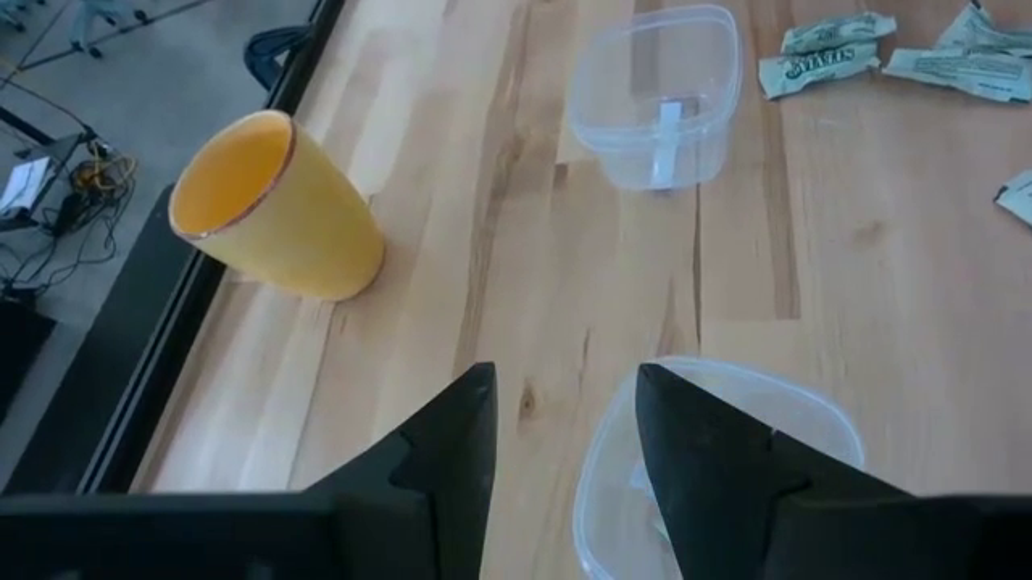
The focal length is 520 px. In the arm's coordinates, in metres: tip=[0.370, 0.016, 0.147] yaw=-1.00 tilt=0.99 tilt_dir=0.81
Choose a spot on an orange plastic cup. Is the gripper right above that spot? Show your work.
Orange plastic cup: pixel (276, 203)
Where the gripper would land: (659, 518)
Gap right in the image ~ -0.156 m
Gap up in the image ~ 0.140 m
Image right, in the arm's axes = (cos(yaw), sin(yaw)) = (cos(-1.00), sin(-1.00)) = (0.540, -0.841)
Image up, in the arm's axes = (-sin(yaw), cos(yaw)) = (0.841, 0.540)
Move = gap right * image right + gap up * image up = -0.156 * (0.540, -0.841) + 0.140 * (0.841, 0.540) = (0.034, 0.207) m
Goal = tip + move = (0.370, 0.016) + (0.034, 0.207) = (0.404, 0.223) m
Length of the move = sqrt(0.034**2 + 0.207**2) = 0.210 m
Lined up (within 0.02 m)? 0.210 >= 0.02, so no
